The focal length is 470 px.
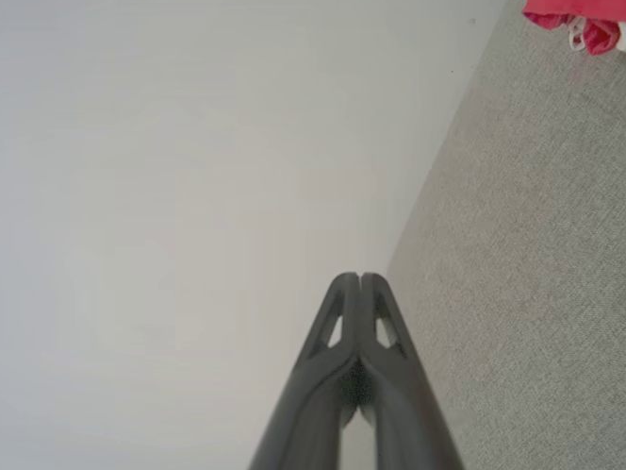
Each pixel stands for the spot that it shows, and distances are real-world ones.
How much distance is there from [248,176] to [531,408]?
18.27 inches

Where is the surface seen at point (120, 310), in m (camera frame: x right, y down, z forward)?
(-0.277, 0.109, 0.705)

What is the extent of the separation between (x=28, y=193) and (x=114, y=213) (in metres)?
0.11

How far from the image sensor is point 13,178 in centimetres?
61.7

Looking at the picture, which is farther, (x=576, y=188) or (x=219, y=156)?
(x=219, y=156)

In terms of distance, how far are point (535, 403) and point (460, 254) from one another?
123 mm

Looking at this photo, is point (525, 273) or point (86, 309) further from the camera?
point (86, 309)

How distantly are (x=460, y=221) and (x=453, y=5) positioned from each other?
0.34 m

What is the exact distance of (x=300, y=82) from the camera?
57.5cm

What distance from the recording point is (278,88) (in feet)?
1.90

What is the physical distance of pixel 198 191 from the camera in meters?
0.64

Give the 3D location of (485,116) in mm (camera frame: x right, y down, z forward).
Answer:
(128, -88, 331)

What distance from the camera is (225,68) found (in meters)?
0.57

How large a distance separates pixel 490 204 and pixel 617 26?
14.1 centimetres

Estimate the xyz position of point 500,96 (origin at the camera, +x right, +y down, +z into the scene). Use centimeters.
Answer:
(13.3, -9.8, 31.6)

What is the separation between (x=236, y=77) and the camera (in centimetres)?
57.3

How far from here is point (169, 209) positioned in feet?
2.14

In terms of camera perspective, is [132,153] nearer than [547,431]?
No

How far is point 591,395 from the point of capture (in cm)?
18.8

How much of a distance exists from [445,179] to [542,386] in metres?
0.20

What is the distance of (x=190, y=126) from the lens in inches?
23.68
